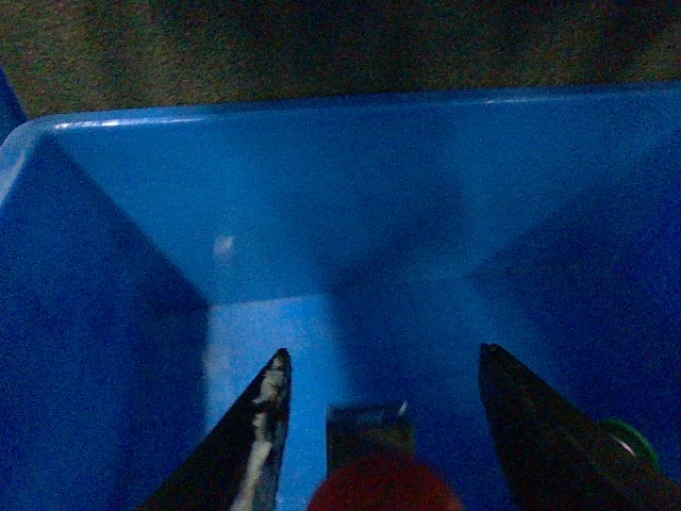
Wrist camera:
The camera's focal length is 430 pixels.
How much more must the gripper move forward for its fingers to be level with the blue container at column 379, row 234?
21.8 cm.
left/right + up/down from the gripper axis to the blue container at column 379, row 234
Right: 1.5 cm, down: 7.6 cm.
